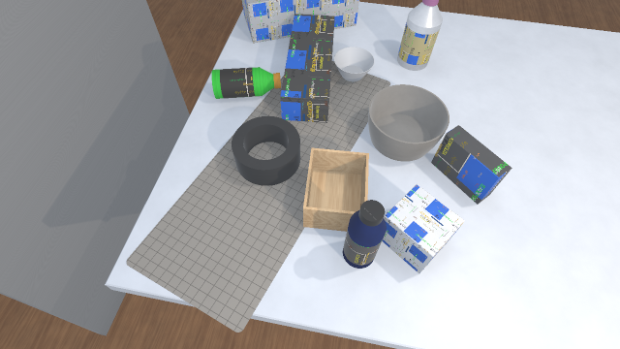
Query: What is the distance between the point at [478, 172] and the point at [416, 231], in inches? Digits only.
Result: 6.2
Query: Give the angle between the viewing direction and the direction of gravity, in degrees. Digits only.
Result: 34
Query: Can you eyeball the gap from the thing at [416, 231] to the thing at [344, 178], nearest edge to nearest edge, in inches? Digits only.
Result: 0.9
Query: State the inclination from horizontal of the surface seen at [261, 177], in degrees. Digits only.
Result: 90
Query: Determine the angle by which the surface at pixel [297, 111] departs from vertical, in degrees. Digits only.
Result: 0
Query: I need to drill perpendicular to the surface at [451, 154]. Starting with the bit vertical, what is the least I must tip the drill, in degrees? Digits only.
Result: 90
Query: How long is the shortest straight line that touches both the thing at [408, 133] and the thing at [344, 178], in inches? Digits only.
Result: 1.8
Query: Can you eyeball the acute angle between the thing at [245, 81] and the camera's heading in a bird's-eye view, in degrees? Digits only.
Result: 83
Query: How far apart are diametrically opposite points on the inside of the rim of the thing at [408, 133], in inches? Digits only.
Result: 5.2
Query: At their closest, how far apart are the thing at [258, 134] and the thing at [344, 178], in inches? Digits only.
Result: 0.9
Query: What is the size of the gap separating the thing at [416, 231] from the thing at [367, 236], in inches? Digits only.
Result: 0.6
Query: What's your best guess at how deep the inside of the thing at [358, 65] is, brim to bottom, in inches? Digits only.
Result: 1.4
